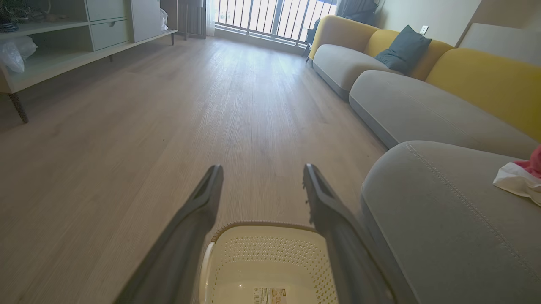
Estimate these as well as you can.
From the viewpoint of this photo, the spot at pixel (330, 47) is 2.309 m away.
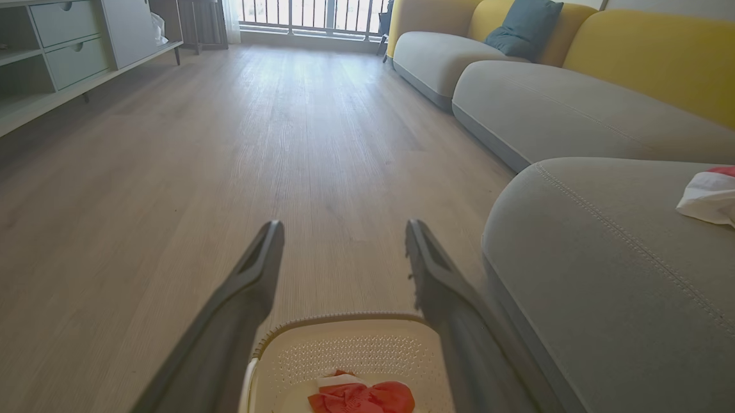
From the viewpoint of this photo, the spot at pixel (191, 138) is 1.271 m away.
